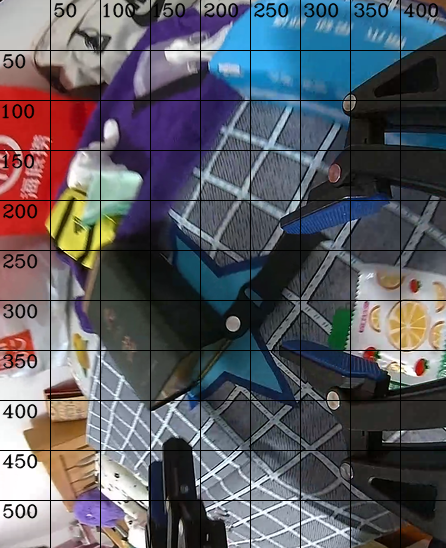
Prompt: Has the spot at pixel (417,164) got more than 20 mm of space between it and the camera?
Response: yes

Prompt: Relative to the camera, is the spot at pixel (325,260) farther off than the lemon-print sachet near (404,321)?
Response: yes

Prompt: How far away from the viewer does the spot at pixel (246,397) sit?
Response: 183 mm

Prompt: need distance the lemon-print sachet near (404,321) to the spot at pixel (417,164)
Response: 102 mm

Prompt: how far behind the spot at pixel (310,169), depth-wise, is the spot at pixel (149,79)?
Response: 78 mm

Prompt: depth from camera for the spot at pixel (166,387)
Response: 156 mm

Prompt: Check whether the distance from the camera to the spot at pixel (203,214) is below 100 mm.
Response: no

